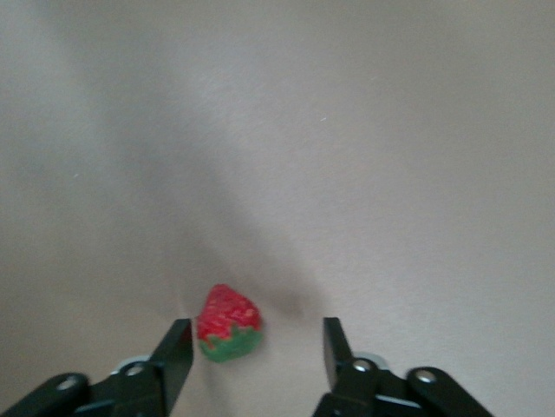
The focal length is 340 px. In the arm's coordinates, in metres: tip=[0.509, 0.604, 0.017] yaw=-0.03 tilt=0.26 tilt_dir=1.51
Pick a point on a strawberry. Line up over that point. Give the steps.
Strawberry: pixel (228, 321)
Spot straight below the gripper: (257, 332)
Offset right in the picture ≈ -0.013 m
Offset up in the picture ≈ 0.006 m
Picture right, in the arm's axes = (cos(yaw), sin(yaw)) = (cos(-0.03), sin(-0.03)) = (1.000, -0.030)
Picture up, in the arm's axes = (-sin(yaw), cos(yaw)) = (0.030, 1.000)
Move = offset right · picture right + offset up · picture up = -0.013 · (1.000, -0.030) + 0.006 · (0.030, 1.000) = (-0.013, 0.006) m
Goal = tip + move = (0.509, 0.604) + (-0.013, 0.006) = (0.496, 0.610) m
Distance to move = √((-0.013)² + 0.006²) = 0.014 m
Lined up before moving (within 0.02 m)? 0.014 < 0.02, so yes
